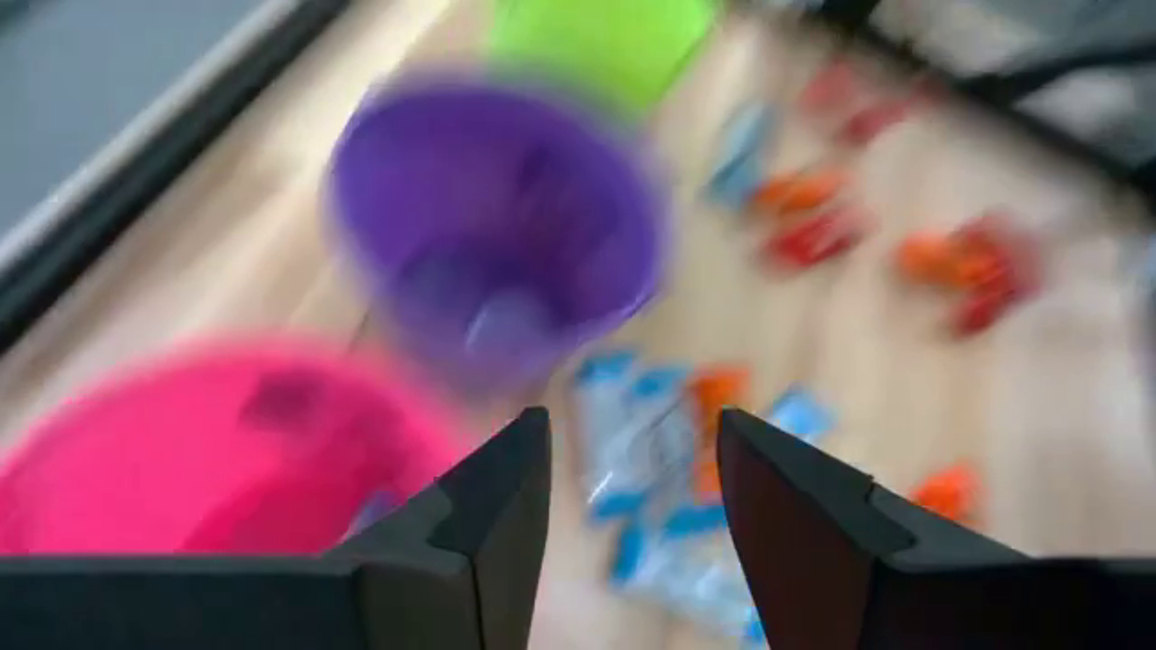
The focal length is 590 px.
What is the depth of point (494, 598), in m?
0.066
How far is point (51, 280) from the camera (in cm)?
28.5
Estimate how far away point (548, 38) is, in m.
0.307
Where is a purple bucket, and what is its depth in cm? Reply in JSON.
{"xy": [499, 206], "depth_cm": 34.5}
